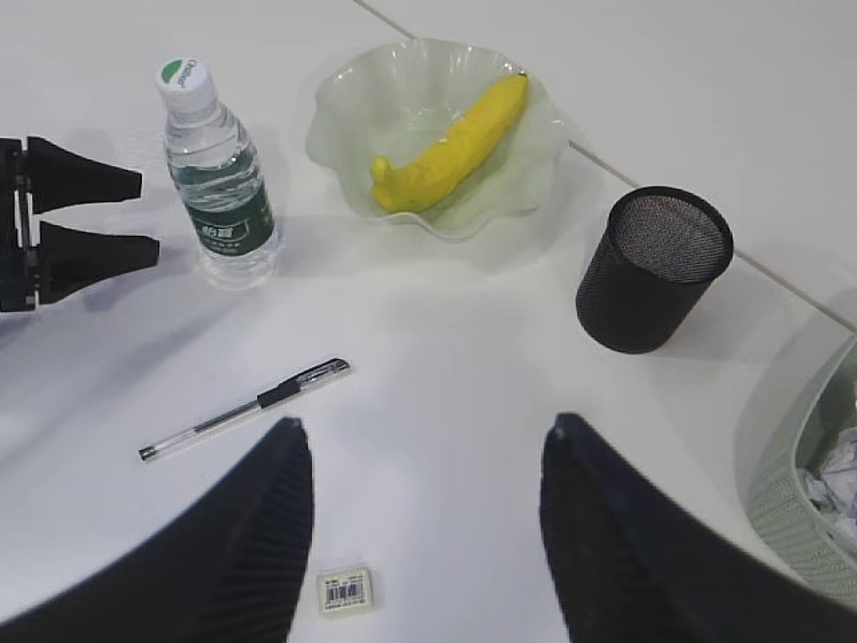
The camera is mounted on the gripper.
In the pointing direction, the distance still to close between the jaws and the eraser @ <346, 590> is 195 mm.
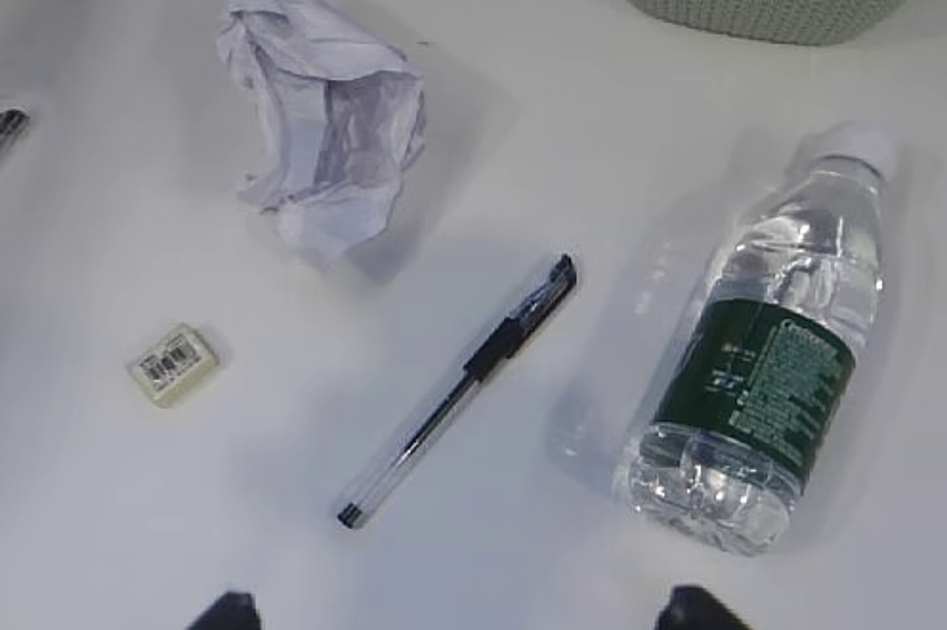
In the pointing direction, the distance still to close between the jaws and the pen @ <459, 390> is 267 mm.
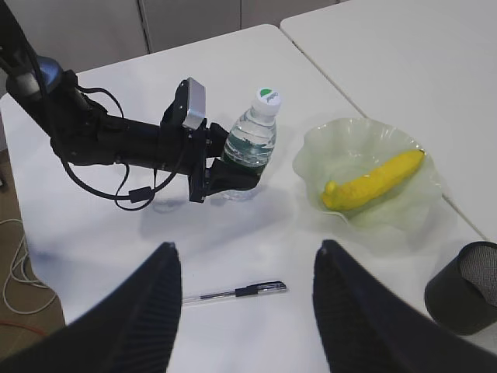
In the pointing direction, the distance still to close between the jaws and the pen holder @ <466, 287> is 227 mm.
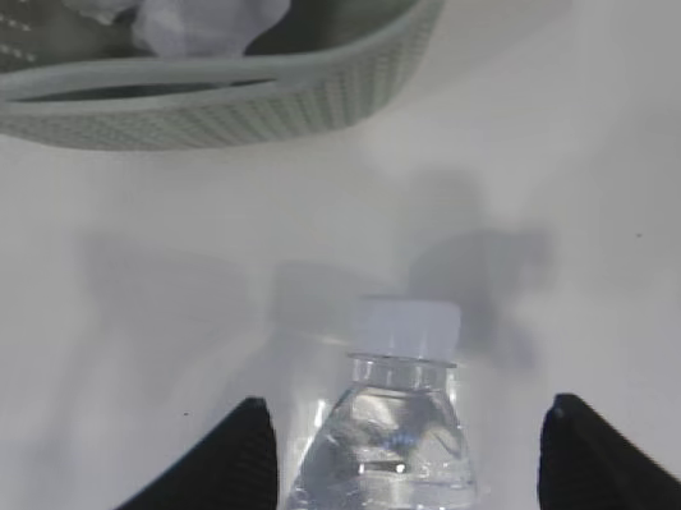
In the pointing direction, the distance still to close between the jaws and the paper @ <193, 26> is 99 mm.
